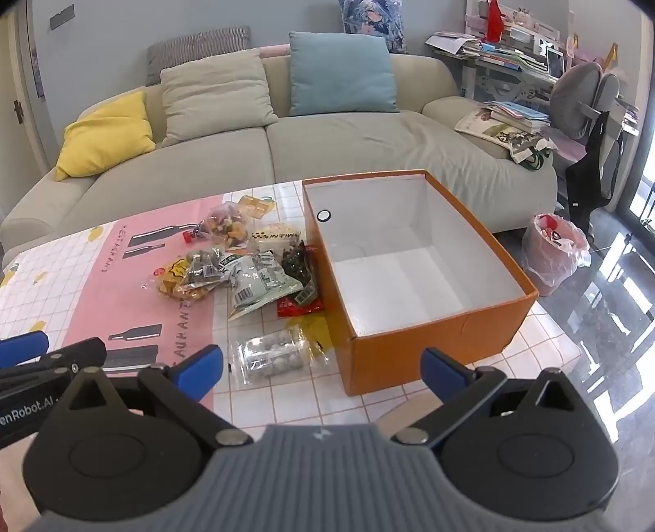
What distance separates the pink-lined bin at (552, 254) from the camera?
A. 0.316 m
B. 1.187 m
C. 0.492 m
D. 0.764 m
D. 0.764 m

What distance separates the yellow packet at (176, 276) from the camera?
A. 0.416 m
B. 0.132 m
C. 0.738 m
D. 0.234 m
A. 0.416 m

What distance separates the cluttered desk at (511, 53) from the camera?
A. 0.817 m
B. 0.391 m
A. 0.817 m

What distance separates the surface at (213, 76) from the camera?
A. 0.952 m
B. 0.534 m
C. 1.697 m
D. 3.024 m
A. 0.952 m

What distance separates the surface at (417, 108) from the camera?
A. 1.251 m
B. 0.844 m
A. 1.251 m

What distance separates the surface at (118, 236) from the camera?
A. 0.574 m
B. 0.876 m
A. 0.574 m

